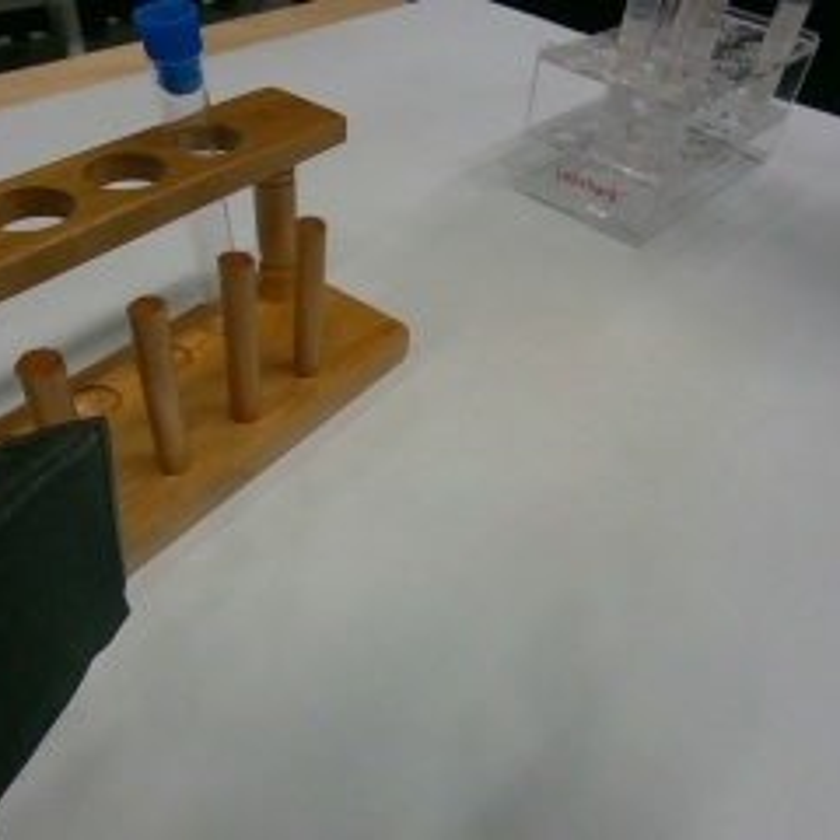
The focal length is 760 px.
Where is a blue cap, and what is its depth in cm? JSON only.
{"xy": [183, 47], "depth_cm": 19.9}
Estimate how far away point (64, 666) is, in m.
0.077
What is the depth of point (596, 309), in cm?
33.2
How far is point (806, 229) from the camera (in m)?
0.405
